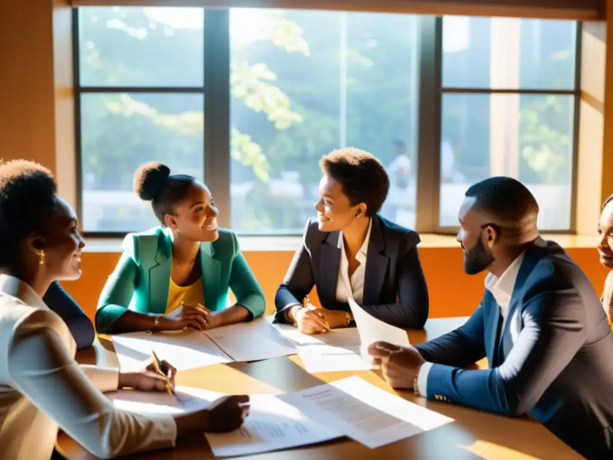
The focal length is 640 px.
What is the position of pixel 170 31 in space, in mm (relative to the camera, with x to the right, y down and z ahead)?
(-833, -1219, 3930)

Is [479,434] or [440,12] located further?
[440,12]

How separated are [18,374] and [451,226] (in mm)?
3441

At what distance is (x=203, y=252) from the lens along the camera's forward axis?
257 centimetres

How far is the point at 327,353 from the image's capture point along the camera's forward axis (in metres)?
1.92

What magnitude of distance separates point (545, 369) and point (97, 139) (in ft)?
10.6

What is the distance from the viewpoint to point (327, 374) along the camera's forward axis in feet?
5.64

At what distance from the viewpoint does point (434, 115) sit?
4152 millimetres

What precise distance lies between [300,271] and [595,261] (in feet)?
7.29

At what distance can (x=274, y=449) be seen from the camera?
1257mm

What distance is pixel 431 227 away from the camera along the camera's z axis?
166 inches

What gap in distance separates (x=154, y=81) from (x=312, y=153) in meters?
1.08

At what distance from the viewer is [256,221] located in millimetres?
4137

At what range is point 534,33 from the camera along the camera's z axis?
13.9ft

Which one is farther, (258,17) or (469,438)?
(258,17)

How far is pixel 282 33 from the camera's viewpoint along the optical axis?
402cm

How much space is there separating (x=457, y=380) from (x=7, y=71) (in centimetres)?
309

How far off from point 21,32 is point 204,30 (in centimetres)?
103

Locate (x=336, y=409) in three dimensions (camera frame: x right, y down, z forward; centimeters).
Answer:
(7, 41, 147)

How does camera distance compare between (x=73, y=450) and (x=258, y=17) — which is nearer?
(x=73, y=450)

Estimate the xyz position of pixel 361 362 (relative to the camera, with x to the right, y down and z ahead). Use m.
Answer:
(0.16, 0.38, 1.83)
